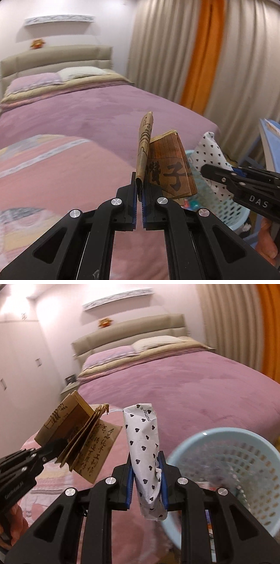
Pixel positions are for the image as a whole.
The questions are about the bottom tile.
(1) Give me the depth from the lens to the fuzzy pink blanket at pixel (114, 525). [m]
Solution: It's about 0.16 m away.
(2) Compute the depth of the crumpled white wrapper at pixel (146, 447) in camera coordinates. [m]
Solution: It's roughly 0.10 m from the lens.
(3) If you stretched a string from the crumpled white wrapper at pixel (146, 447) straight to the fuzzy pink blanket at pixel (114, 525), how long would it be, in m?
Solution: 0.16 m or so.
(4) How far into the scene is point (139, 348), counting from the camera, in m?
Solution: Point (139, 348) sits about 1.46 m away.
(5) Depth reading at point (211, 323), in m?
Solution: Somewhere near 1.54 m.
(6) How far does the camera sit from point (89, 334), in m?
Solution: Estimated at 1.64 m.
